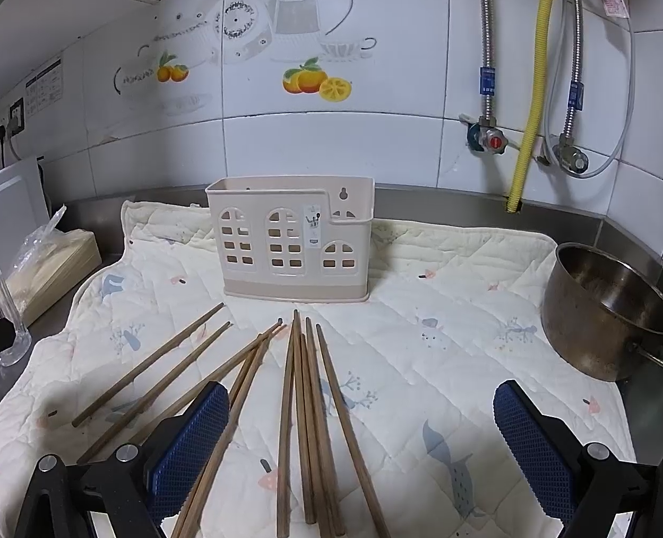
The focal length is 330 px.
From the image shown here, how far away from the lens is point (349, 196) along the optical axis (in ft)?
1.298

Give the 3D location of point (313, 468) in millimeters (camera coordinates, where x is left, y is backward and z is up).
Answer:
(16, -208, -145)

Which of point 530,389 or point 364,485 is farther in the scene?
point 530,389

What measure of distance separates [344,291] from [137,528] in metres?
0.364

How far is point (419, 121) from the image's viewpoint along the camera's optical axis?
0.421m

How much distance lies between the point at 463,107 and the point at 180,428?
0.481 m

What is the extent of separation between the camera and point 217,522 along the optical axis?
6.56 inches

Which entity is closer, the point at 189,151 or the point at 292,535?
the point at 292,535

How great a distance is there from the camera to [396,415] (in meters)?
0.252

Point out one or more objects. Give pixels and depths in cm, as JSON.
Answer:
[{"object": "quilted cream mat", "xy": [465, 356], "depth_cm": 31.0}, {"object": "steel pot", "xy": [609, 314], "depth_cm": 22.5}, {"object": "beige plastic utensil holder", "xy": [290, 245], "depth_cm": 37.1}]

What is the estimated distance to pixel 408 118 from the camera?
16.59 inches

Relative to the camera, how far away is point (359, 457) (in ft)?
0.710

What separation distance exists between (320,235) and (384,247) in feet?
0.472

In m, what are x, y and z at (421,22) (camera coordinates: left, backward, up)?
(-0.115, -0.346, 0.347)

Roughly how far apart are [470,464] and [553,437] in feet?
0.597

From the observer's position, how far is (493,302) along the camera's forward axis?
39.3 cm

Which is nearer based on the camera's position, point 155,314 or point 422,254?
point 155,314

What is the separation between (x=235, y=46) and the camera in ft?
1.292
